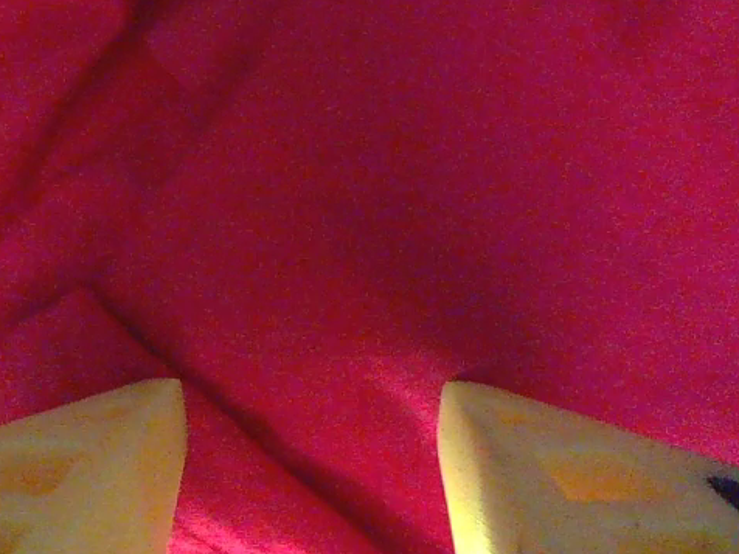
### For the hand to aim right at the cloth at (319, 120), up or down according to its camera?
up

### Along the gripper's forward direction, how far do the fingertips have left to the cloth?
about 1.7 cm

